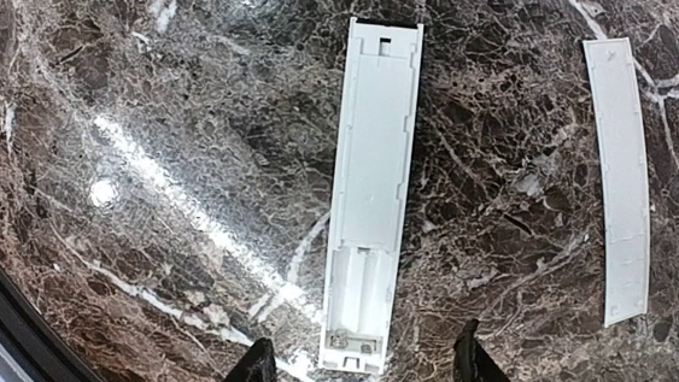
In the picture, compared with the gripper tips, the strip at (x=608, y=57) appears higher.
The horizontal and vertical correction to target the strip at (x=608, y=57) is 12.1 centimetres right and 5.2 centimetres up.
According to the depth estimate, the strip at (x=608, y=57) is 17.7 centimetres from the camera.
